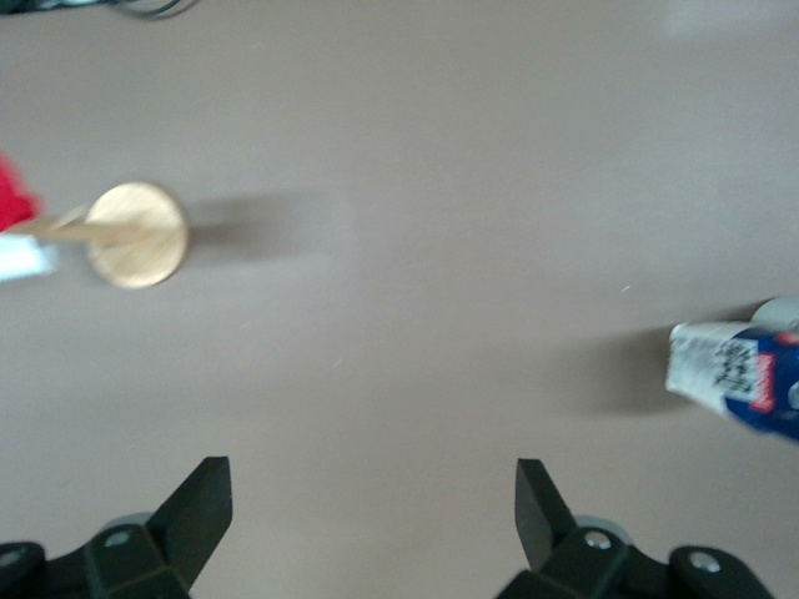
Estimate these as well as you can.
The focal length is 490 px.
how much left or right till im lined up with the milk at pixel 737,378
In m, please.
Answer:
right 0.305
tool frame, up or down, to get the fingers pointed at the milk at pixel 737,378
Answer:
down
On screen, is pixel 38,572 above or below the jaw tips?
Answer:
below
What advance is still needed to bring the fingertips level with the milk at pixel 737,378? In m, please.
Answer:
0.259
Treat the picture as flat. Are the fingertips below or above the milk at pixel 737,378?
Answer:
below
